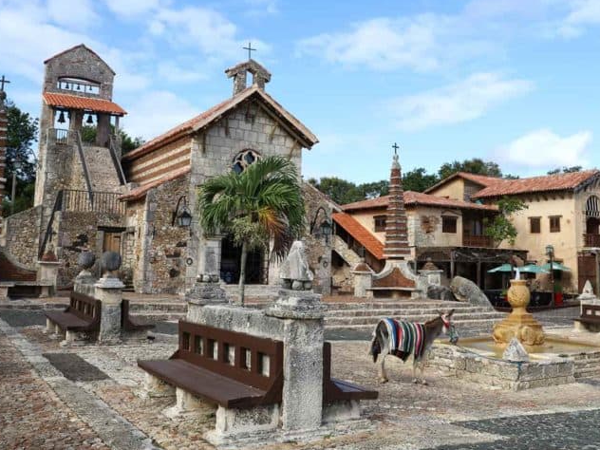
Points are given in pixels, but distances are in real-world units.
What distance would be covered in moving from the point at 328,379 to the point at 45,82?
26.4 m

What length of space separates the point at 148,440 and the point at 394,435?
222 centimetres

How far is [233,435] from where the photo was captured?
4.87 meters

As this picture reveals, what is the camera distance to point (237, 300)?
18778 mm

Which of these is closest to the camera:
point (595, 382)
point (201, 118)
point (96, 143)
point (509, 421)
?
point (509, 421)

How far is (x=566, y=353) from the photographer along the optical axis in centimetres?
981

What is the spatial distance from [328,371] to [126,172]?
24.3 m

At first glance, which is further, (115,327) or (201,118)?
(201,118)

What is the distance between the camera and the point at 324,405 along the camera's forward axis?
17.5 feet

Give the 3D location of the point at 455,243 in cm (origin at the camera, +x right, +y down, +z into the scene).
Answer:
(932, 111, 3360)

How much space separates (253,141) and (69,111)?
10252mm

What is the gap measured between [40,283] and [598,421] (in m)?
18.3

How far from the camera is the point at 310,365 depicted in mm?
5127

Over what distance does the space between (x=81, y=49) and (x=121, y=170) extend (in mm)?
6951

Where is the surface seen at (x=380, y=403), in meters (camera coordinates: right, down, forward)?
(0.98, 2.16, 6.88)

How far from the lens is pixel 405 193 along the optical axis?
3421 cm

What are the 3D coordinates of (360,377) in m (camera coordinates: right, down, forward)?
(0.94, 2.36, 8.79)

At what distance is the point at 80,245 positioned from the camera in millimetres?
22675

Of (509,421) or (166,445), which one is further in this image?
(509,421)

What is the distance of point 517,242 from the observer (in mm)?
34686

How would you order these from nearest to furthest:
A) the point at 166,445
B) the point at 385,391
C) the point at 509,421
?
the point at 166,445 → the point at 509,421 → the point at 385,391

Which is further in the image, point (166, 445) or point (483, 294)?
point (483, 294)

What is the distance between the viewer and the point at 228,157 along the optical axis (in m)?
21.6
